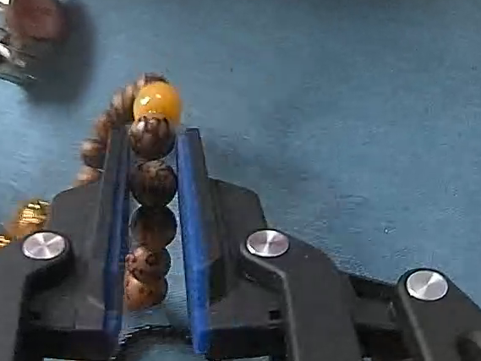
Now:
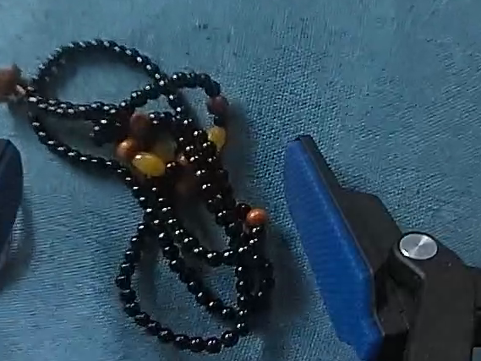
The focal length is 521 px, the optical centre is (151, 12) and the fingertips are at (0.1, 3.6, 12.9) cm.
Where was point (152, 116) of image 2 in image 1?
out of view
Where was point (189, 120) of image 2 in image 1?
out of view
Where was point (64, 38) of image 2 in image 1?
[139, 318]
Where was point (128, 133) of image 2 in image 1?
out of view
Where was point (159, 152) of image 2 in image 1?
out of view
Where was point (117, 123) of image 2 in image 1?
out of view
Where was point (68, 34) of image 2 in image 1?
[142, 314]
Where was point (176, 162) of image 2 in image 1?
out of view
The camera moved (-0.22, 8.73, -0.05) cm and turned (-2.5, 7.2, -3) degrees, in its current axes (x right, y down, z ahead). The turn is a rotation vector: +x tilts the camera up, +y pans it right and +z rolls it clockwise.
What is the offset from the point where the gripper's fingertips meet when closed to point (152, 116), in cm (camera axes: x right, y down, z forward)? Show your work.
Match in image 1: out of view, so can't triangulate
Depth by eye ≈ 12.7 cm
Right of the camera = (x − centre x) × depth ÷ focal length = (152 − 151) × 12.7 ÷ 521 = 0.0 cm
Down from the camera = (y − centre y) × depth ÷ focal length = (116 − 12) × 12.7 ÷ 521 = 2.5 cm
Offset = (right, down, depth) − fingertips = (0.0, 2.5, 12.7) − (0.1, 3.6, 12.9) = (-0.1, -1.1, -0.2) cm
Between the fingers? maybe
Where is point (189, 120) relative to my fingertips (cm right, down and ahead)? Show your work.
Match in image 1: out of view, so can't triangulate
Depth by eye ≈ 12.7 cm
Right of the camera = (x − centre x) × depth ÷ focal length = (189 − 151) × 12.7 ÷ 521 = 0.9 cm
Down from the camera = (y − centre y) × depth ÷ focal length = (120 − 12) × 12.7 ÷ 521 = 2.6 cm
Offset = (right, down, depth) − fingertips = (0.9, 2.6, 12.7) − (0.1, 3.6, 12.9) = (0.8, -1.0, -0.2) cm
Between the fingers? maybe
